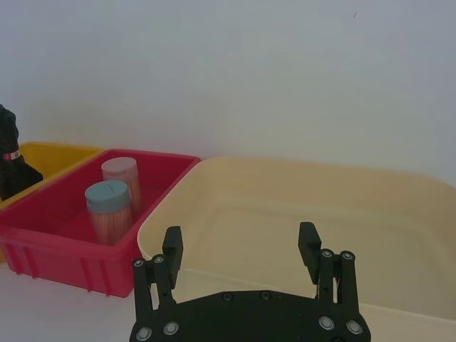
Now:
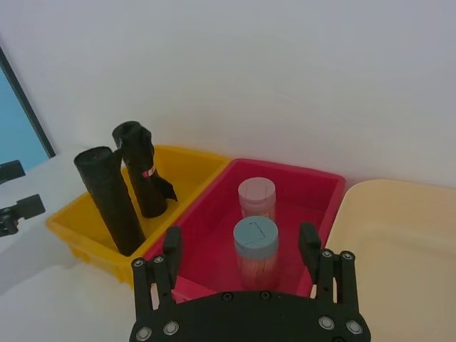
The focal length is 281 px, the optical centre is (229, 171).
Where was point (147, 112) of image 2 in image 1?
[20, 107]
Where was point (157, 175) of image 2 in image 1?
[23, 162]
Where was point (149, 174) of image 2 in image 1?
[12, 157]
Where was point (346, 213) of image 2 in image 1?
[196, 181]
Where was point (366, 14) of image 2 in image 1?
[197, 23]
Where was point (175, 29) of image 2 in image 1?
[47, 26]
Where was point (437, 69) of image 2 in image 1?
[247, 66]
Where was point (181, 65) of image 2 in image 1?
[54, 60]
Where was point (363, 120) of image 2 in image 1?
[207, 108]
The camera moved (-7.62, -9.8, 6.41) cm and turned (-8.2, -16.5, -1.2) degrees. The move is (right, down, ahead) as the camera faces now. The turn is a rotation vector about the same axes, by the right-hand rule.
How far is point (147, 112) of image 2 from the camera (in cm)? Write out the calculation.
In image 1: (20, 107)
Lens distortion: small
With the camera's turn undone = (20, 107) rotated by (8.2, 16.5, 1.2) degrees = (122, 73)
Shift in y = 73 − 112 = -39 px
Pixels from centre = 73 − 171 = -98 px
Depth = (focal length × move down − pixels from centre × move ahead) / shift = (281 × (-9.8) − (-98) × 6.41) / (-39) = (-2753.8 − (-628.18)) / (-39) = -2125.62 / (-39) = 54.5 cm
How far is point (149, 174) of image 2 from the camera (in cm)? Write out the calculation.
In image 1: (12, 157)
Lens distortion: small
With the camera's turn undone = (12, 157) rotated by (8.2, 16.5, 1.2) degrees = (118, 118)
Shift in y = 118 − 174 = -56 px
Pixels from centre = 118 − 171 = -53 px
Depth = (focal length × move down − pixels from centre × move ahead) / shift = (281 × (-9.8) − (-53) × 6.41) / (-56) = (-2753.8 − (-339.73)) / (-56) = -2414.07 / (-56) = 43.1 cm
